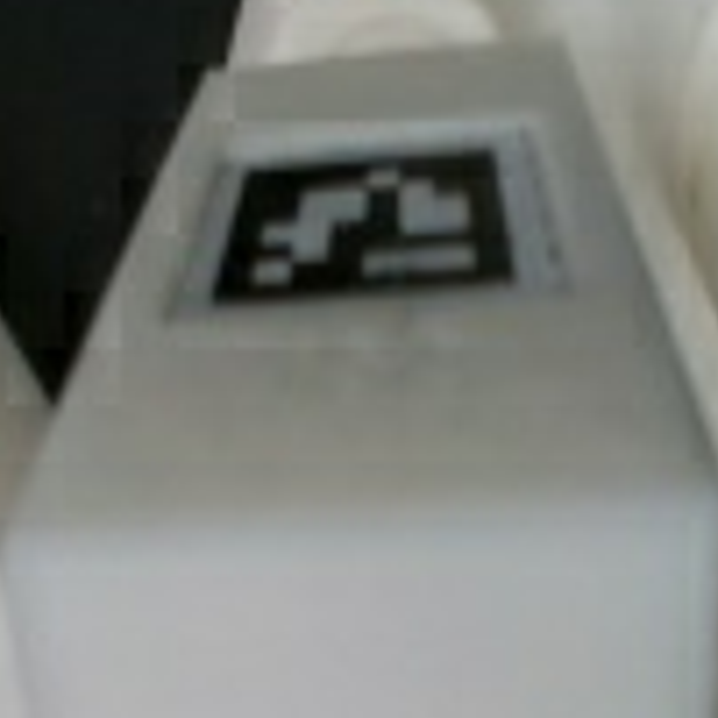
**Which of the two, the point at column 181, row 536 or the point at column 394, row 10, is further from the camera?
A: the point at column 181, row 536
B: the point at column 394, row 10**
B

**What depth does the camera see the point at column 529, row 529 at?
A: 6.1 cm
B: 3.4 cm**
A

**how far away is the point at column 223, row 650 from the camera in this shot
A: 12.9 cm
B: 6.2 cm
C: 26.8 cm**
B

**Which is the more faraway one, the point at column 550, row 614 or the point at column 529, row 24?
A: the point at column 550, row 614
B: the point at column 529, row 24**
B

